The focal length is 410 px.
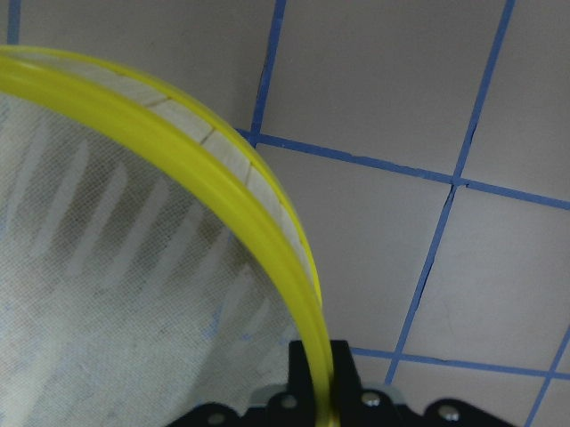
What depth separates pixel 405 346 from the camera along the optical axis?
0.534 metres

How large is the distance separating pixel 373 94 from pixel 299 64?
0.085 m

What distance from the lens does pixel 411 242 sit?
49.2 cm

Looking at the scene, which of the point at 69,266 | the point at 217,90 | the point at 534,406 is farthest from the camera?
the point at 534,406

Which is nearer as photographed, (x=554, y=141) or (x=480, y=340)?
(x=554, y=141)

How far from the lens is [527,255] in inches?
20.41

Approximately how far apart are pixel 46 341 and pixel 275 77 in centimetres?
32.4

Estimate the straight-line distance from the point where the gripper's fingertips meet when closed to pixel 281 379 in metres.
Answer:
0.018

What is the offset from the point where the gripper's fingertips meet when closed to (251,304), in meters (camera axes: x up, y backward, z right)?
(0.022, -0.005, -0.026)

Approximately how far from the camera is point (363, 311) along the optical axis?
51.0 centimetres

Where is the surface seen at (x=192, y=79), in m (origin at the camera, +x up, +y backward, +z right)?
(0.132, -0.412, -0.098)

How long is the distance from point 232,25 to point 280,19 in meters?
0.048

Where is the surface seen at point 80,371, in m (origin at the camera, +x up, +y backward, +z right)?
(-0.072, -0.184, -0.094)

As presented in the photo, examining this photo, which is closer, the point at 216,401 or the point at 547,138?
the point at 216,401

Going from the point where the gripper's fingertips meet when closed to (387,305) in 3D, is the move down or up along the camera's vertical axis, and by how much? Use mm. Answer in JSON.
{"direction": "down", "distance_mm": 58}

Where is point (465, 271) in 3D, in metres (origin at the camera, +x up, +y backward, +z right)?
(-0.076, -0.513, 0.218)

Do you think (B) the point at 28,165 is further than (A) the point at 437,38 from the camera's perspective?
No

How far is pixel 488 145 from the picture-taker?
1.544ft

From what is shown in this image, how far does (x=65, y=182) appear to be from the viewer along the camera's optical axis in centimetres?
14.7

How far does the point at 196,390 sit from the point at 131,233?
0.080 meters

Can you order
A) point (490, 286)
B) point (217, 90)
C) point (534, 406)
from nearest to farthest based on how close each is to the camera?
point (217, 90) → point (490, 286) → point (534, 406)

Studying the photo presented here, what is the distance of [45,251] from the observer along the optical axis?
0.536ft

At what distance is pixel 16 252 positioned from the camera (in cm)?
16.1

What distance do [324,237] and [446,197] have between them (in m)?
0.151

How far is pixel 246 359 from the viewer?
0.175 meters

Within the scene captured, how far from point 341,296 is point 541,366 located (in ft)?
1.045

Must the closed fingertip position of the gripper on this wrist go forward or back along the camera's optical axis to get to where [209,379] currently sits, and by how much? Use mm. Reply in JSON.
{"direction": "forward", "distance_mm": 25}
